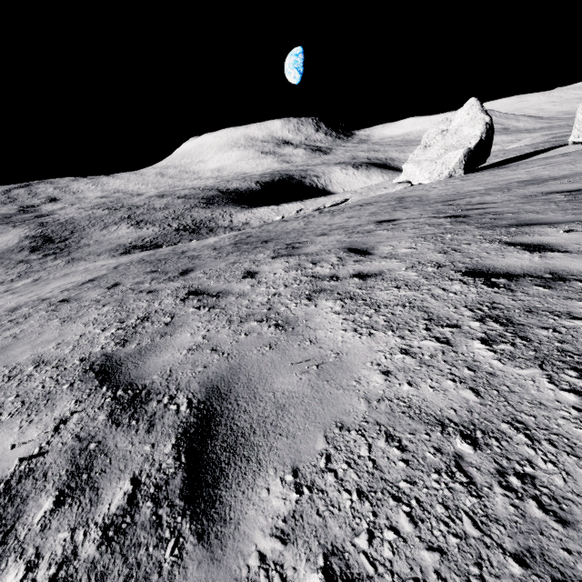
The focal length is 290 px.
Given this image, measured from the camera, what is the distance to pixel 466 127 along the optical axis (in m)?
23.6

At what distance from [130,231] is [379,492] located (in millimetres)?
73118

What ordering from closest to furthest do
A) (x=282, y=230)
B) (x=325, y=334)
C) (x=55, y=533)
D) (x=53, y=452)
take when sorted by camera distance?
1. (x=55, y=533)
2. (x=53, y=452)
3. (x=325, y=334)
4. (x=282, y=230)

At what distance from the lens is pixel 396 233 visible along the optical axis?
5.90 m

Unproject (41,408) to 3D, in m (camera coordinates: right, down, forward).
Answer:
(-2.08, 0.98, 2.42)

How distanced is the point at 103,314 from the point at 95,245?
2311 inches

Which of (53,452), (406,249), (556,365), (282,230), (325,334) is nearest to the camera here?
(556,365)

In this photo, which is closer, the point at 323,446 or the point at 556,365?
the point at 323,446

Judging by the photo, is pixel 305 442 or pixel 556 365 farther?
pixel 556 365

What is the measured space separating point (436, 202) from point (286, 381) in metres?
10.7

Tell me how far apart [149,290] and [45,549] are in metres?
4.99

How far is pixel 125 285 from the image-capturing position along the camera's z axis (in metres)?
6.91

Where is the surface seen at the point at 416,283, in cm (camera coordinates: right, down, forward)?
(137, -8, 320)

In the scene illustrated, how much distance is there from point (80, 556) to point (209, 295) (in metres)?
3.58

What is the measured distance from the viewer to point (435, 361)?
197cm

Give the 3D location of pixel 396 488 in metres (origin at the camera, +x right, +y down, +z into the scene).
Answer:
(0.46, 0.86, 1.26)

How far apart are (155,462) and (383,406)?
1.35 m

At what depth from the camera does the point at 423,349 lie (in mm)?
2104

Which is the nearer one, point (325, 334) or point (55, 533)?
point (55, 533)

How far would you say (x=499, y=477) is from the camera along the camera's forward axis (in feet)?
4.03

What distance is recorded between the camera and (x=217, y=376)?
236 cm

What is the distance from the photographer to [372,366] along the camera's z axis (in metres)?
2.08

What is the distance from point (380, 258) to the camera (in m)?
4.32
